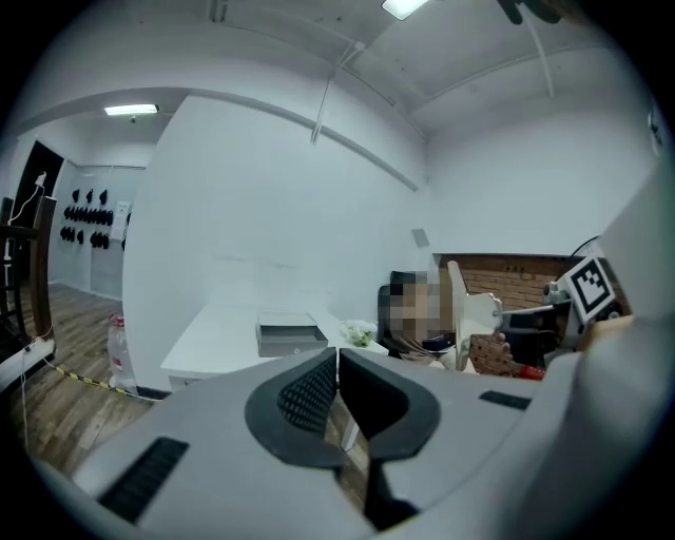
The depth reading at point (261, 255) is 3.0 feet.
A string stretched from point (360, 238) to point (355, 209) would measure 0.8 feet.
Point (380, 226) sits 4.6 feet from the camera.
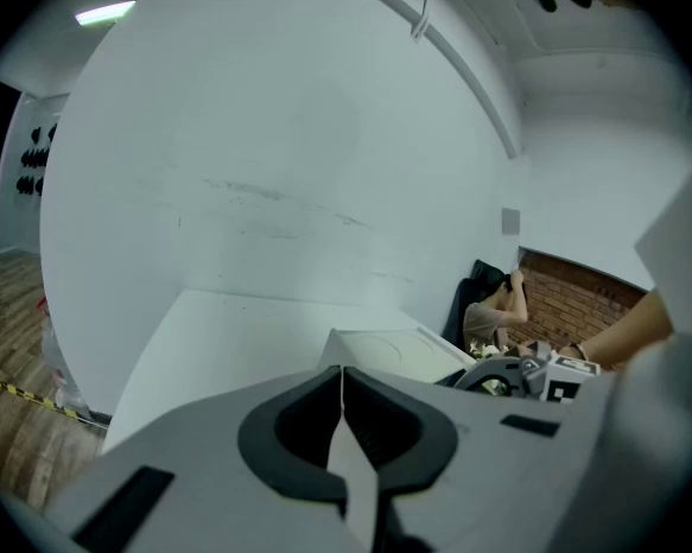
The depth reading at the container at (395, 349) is 1.0 feet.
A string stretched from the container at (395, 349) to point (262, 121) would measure 2.0 feet.
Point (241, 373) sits 0.8 feet from the camera.
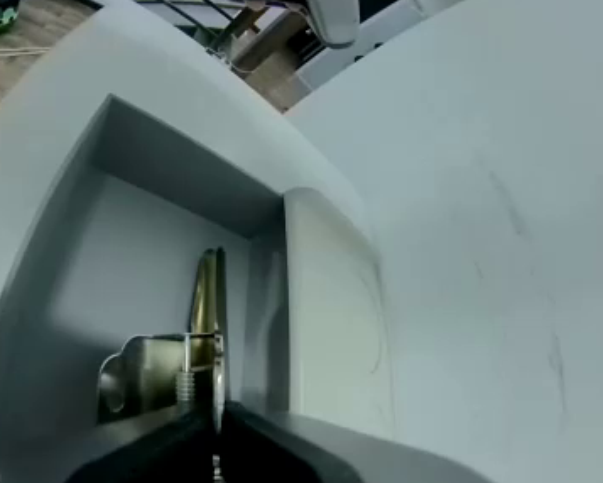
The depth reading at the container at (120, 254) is 0.4 feet.
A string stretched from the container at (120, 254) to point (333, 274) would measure 0.4 feet.
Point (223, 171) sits 0.5 feet from the camera.
